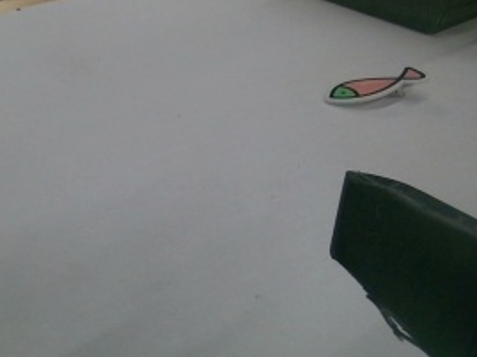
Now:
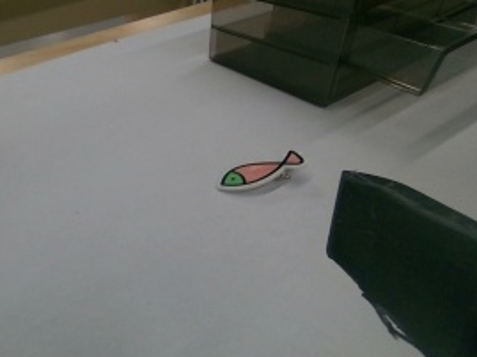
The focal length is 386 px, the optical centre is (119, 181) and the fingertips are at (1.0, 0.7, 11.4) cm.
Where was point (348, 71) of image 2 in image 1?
out of view
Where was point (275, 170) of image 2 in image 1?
[391, 85]
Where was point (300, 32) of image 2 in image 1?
out of view
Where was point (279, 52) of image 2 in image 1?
out of view
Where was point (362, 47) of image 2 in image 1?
out of view
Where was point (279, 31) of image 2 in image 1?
out of view
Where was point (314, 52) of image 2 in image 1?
out of view
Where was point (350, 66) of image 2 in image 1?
out of view
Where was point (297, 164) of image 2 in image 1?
[417, 79]
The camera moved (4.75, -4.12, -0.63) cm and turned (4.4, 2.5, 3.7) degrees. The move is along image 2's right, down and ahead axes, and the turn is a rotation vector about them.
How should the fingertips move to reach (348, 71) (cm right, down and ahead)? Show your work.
Match in image 1: out of view, so can't triangulate
Depth by eye ≈ 29.6 cm
Right of the camera ≈ 17.8 cm
Down from the camera ≈ -8.5 cm
From the fingertips = (right, down, depth) - fingertips = (17.8, -8.5, 29.6) - (1.0, 0.7, 11.4) = (16.8, -9.2, 18.2) cm
Would the fingertips close on that exact spot? no
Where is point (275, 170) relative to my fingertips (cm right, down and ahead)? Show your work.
Match in image 1: (391, 85)
Lens distortion: small
Without the rotation = (391, 85) rotated by (-4.4, -2.5, -3.7) degrees = (357, 102)
Shift in x = 357 - 275 = 82 px
Pixels from centre = 357 - 119 = 238 px
Depth = (focal length * move right - pixels from centre * move ahead) / shift = (386 * 4.75 - 238 * (-0.63)) / 82 = (1833.5 - (-149.94)) / 82 = 1983.44 / 82 = 24.2 cm
Right of the camera = (x - centre x) * depth / focal length = (275 - 119) * 24.2 / 386 = 9.8 cm
Down from the camera = (y - centre y) * depth / focal length = (170 - 181) * 24.2 / 386 = -0.7 cm
From the fingertips = (right, down, depth) - fingertips = (9.8, -0.7, 24.2) - (1.0, 0.7, 11.4) = (8.8, -1.4, 12.8) cm
Would the fingertips close on that exact spot? no
